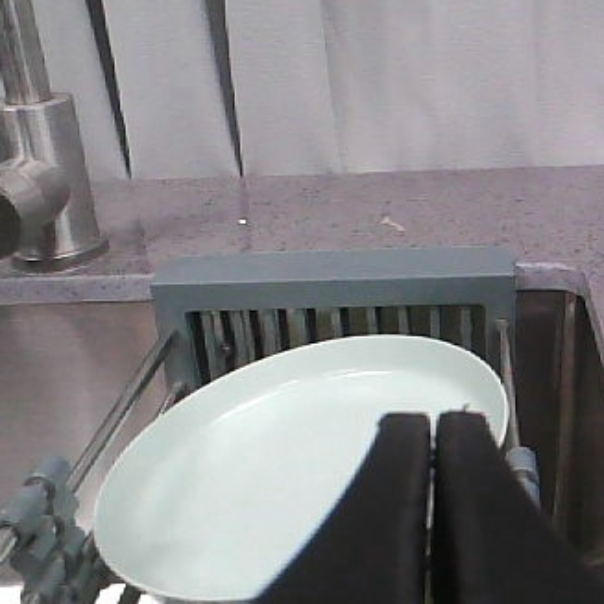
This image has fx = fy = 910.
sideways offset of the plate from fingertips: left: 9.5cm
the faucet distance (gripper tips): 40.5cm
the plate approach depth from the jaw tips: 24.3cm
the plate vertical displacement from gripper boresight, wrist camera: down: 18.0cm
